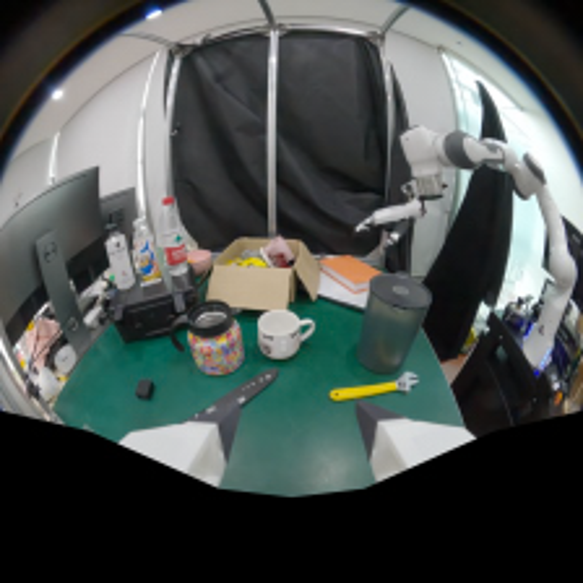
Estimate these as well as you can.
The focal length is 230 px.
In this image, the depth of the green table near [300, 391] is roughly 42 cm.
The Euclidean distance from the green table near [300, 391] to the yellow wrench near [373, 389] measures 15 cm.
The 3D distance between the trash can near [391, 321] and the spot at pixel [386, 292] comes to 5 cm.
As the crow flies, the spot at pixel [173, 337] to the spot at pixel [253, 417] is 24 cm.
